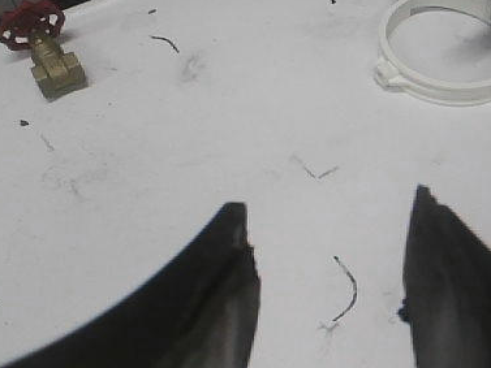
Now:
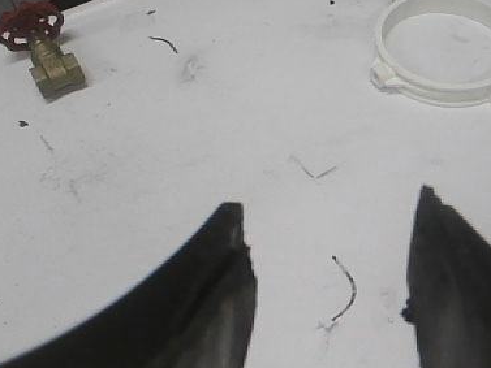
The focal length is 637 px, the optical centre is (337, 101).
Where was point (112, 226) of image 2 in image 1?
[113, 226]
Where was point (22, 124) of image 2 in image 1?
[23, 123]
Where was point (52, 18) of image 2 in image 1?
[53, 17]
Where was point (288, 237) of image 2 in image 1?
[290, 237]
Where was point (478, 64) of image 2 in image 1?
[480, 63]
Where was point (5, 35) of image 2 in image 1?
[6, 34]
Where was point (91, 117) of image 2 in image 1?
[92, 117]
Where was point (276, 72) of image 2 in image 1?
[278, 71]
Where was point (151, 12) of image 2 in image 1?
[152, 11]
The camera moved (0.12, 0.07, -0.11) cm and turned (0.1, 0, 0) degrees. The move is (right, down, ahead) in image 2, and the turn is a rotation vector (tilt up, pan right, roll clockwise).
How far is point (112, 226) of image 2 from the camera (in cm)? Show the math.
Match in image 1: (113, 226)
Lens distortion: small
Without the rotation = (113, 226) rotated by (-0.1, 0, 0) degrees = (113, 227)
Parallax in x = 113 - 112 = 1 px, too small to triangulate
Depth ≈ 41.8 cm
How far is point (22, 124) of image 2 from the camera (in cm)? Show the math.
Match in image 1: (23, 123)
Lens distortion: small
Without the rotation = (23, 123) rotated by (-0.1, 0, 0) degrees = (23, 124)
Parallax in x = 23 - 22 = 1 px, too small to triangulate
Depth ≈ 47.6 cm
